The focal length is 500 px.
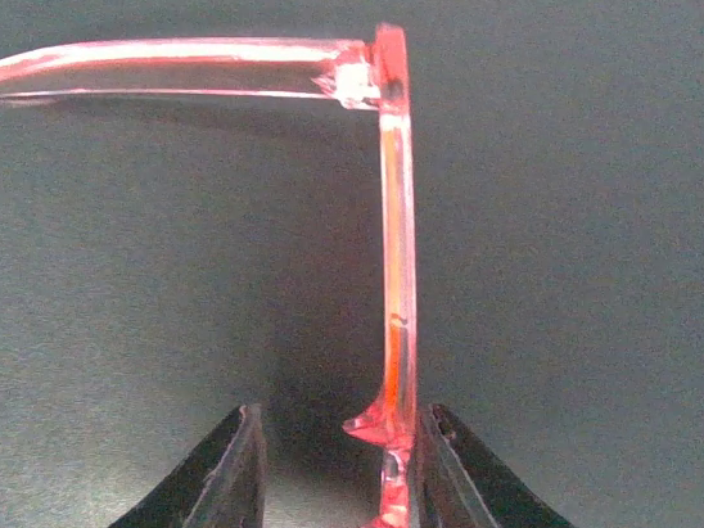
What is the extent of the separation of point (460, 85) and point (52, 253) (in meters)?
0.09

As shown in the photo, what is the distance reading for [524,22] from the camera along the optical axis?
112 mm

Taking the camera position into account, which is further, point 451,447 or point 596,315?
point 596,315

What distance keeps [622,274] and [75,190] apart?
0.394 feet

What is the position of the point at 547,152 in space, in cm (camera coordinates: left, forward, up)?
(-4.3, 11.3, 2.5)

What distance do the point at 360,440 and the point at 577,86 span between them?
0.09m

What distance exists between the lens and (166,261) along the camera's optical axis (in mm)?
103

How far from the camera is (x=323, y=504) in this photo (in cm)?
10.7

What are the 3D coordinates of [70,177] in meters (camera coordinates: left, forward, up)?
(0.058, 0.100, 0.018)

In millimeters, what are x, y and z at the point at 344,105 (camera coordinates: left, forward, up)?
(2, 107, 34)

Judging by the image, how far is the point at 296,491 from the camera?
10.6 cm

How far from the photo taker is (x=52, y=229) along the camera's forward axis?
0.10 meters

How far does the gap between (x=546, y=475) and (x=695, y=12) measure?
0.11m

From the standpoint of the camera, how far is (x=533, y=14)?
0.11 m

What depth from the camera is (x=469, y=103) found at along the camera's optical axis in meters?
0.11

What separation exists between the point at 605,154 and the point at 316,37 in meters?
0.07

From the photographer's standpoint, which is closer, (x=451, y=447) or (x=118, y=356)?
(x=451, y=447)

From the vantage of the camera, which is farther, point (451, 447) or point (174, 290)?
point (174, 290)

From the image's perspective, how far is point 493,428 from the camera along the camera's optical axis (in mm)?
111

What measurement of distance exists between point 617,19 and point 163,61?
0.331 ft

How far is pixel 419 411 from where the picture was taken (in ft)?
0.36
